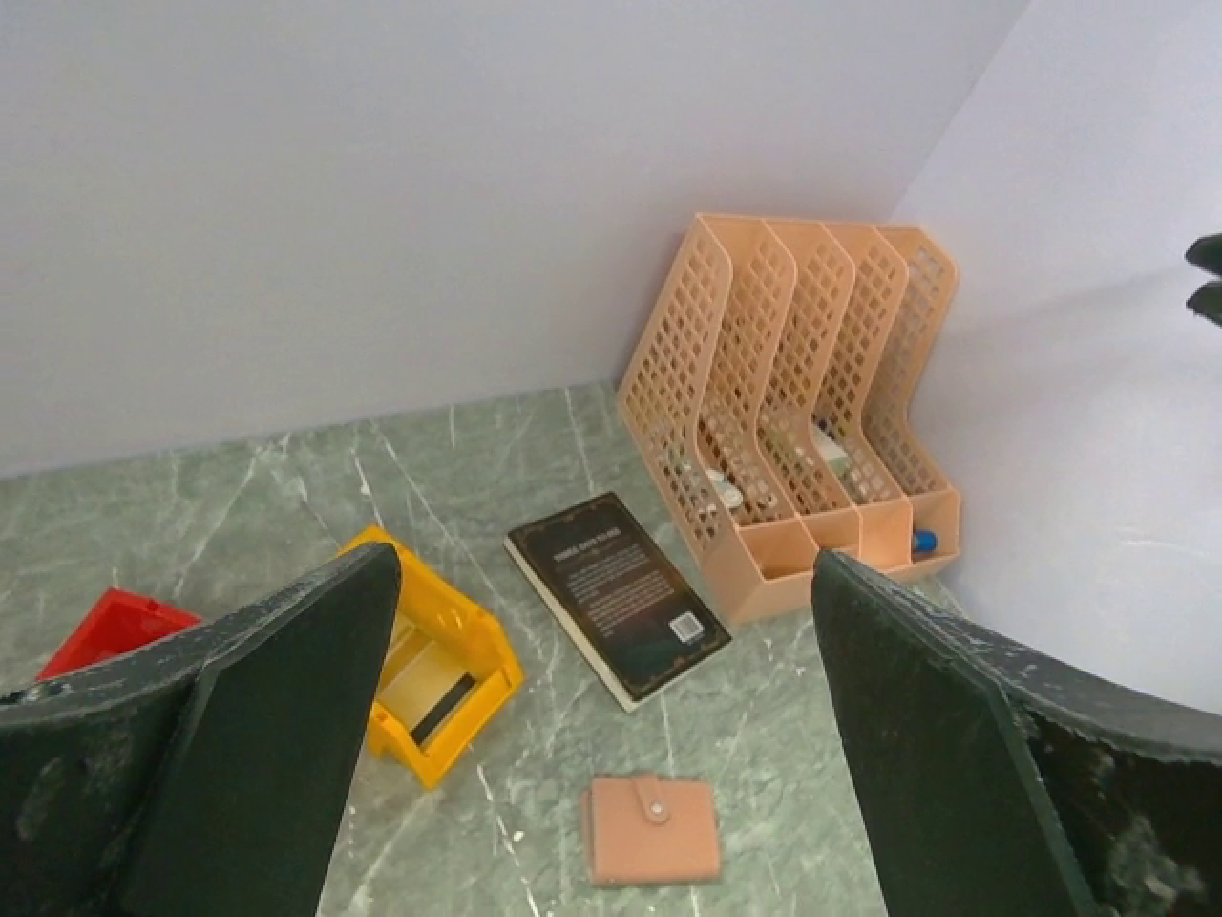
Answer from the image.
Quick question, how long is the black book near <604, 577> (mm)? That's around 205 millimeters.
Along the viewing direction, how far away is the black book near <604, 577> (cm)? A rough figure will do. Depth: 75 centimeters.
